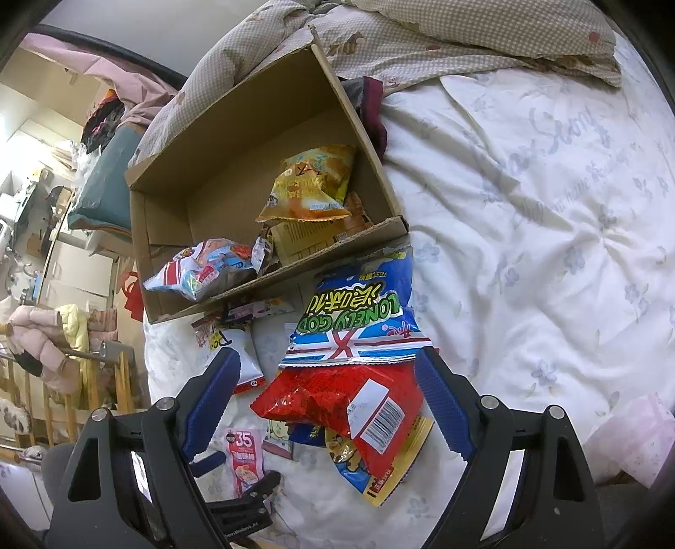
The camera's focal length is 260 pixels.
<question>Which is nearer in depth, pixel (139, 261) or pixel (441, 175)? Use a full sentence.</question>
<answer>Between pixel (139, 261) and pixel (441, 175), the lens is nearest to pixel (441, 175).</answer>
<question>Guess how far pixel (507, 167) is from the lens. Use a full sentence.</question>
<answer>From the look of it, pixel (507, 167) is 17.2 cm from the camera.</answer>
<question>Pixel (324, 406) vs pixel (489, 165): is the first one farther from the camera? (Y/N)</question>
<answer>N.</answer>
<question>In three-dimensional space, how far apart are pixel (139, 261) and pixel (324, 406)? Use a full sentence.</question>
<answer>The segment joining pixel (139, 261) and pixel (324, 406) has a length of 26.3 cm.</answer>
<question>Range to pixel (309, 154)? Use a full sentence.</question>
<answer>Pixel (309, 154) lies at roughly 21.8 cm from the camera.</answer>
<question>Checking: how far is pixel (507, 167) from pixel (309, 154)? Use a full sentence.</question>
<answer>A straight line from pixel (507, 167) to pixel (309, 154) would be 18.1 cm long.</answer>
